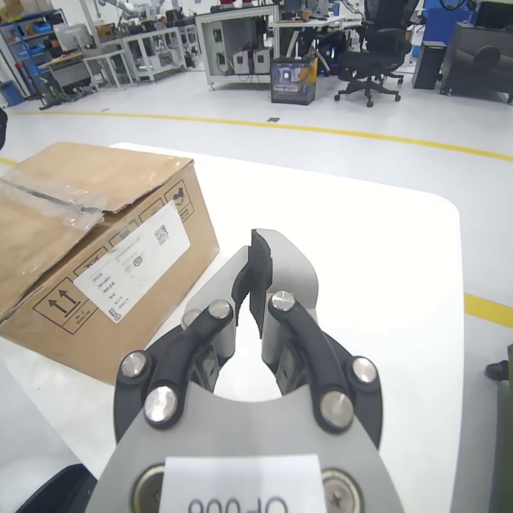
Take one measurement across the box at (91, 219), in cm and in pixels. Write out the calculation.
Physical span: about 23.8 cm
Edges: (2, 335), (143, 153)
Apparent span = sqrt((143 - 2)^2 + (335 - 153)^2) = 230 px
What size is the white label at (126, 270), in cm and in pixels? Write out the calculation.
Physical span: about 12.6 cm
Edges: (94, 303), (180, 217)
Apparent span = sqrt((180 - 94)^2 + (303 - 217)^2) = 122 px
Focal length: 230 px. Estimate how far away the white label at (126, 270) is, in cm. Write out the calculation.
Depth = focal length * physical span / apparent span = 230 * 12.6 / 122 = 23.8 cm
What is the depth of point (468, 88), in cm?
240.3
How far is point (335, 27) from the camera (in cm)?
301.4
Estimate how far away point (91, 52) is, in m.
3.96
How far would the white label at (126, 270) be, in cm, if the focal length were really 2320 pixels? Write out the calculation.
Depth = focal length * physical span / apparent span = 2320 * 12.6 / 122 = 239.6 cm
